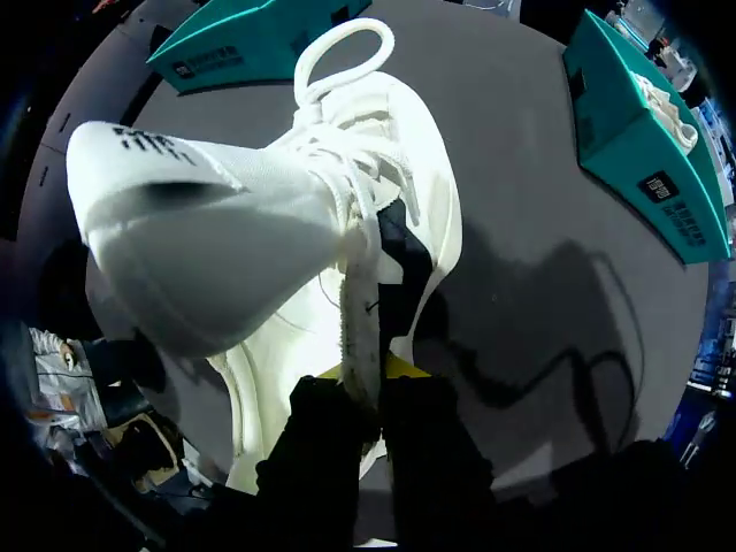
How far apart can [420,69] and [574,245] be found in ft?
0.950

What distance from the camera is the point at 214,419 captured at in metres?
0.238

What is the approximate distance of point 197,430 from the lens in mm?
241

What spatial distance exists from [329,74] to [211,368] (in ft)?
1.403

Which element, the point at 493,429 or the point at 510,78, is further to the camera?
the point at 510,78

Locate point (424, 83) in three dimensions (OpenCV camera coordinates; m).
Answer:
(0.064, -0.228, 0.240)

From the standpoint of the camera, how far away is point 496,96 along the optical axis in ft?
0.743

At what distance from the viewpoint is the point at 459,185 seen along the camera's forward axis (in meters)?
0.225

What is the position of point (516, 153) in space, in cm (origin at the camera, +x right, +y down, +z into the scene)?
(16.0, -12.4, 21.8)

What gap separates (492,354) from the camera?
20.5cm

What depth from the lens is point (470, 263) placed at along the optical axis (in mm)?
217

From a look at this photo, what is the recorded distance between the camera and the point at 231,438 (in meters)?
0.233

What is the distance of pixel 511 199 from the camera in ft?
0.708

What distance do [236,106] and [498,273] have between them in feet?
1.403

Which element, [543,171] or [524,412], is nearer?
[524,412]

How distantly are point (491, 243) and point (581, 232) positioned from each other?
0.124 metres

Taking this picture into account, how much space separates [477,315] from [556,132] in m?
0.255

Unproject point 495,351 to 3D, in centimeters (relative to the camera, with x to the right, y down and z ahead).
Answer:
(11.8, 8.4, 20.6)

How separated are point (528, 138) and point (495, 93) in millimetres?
76

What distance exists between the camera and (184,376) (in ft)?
0.821

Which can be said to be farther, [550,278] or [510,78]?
[510,78]
